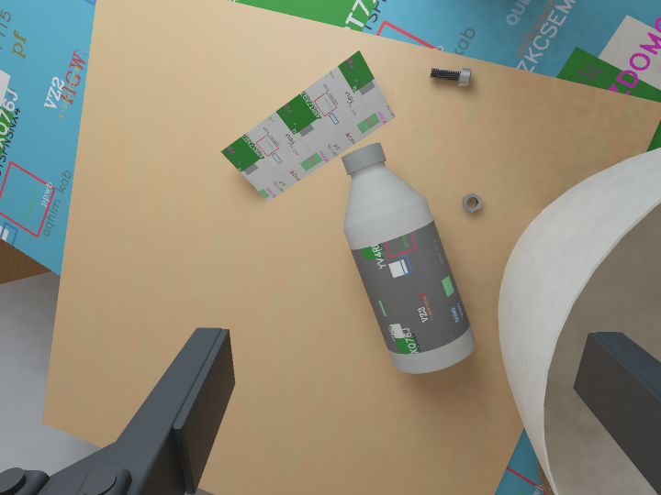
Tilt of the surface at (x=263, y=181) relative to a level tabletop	37°
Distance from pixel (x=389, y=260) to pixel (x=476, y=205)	9.1 cm
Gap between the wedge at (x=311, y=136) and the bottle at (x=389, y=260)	2.0 cm
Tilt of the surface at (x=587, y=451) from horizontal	80°
